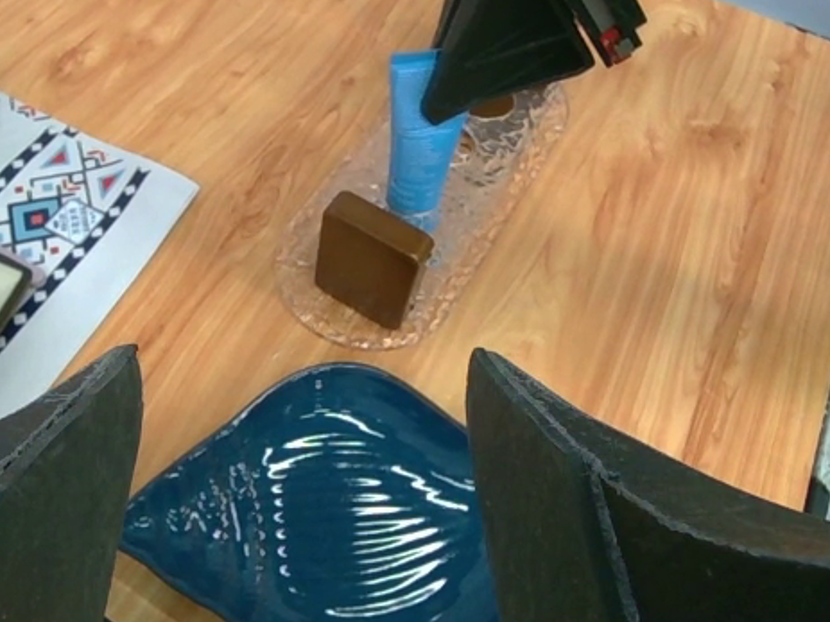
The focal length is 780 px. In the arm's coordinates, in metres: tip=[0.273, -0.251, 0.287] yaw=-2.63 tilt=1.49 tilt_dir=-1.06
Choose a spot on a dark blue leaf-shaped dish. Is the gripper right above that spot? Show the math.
Dark blue leaf-shaped dish: at (309, 522)
Going straight down, the gripper lands at: (298, 617)
Offset right in the picture ≈ 0.005 m
Offset up in the picture ≈ 0.044 m
Picture right, in the arm's axes = (cos(yaw), sin(yaw)) = (cos(-2.63), sin(-2.63)) = (-0.872, -0.490)
Picture up, in the arm's axes = (-sin(yaw), cos(yaw)) = (0.490, -0.872)
Move = offset right × picture right + offset up × picture up = 0.005 × (-0.872, -0.490) + 0.044 × (0.490, -0.872) = (0.017, -0.041) m
New position = tip + move = (0.273, -0.251) + (0.017, -0.041) = (0.290, -0.292) m
Distance to move = √(0.017² + (-0.041)²) = 0.044 m
Lined up (within 0.02 m)? 0.044 ≥ 0.02, so no
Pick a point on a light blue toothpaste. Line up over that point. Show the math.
Light blue toothpaste: at (425, 140)
Going straight down, the gripper lands at: (298, 617)
Offset right in the picture ≈ 0.059 m
Offset up in the picture ≈ 0.202 m
Picture right, in the arm's axes = (cos(yaw), sin(yaw)) = (cos(-2.63), sin(-2.63)) = (-0.872, -0.490)
Picture up, in the arm's axes = (-sin(yaw), cos(yaw)) = (0.490, -0.872)
Move = offset right × picture right + offset up × picture up = 0.059 × (-0.872, -0.490) + 0.202 × (0.490, -0.872) = (0.048, -0.205) m
New position = tip + move = (0.273, -0.251) + (0.048, -0.205) = (0.321, -0.456) m
Distance to move = √(0.048² + (-0.205)²) = 0.211 m
Already lined up (within 0.02 m)? 0.211 ≥ 0.02, so no
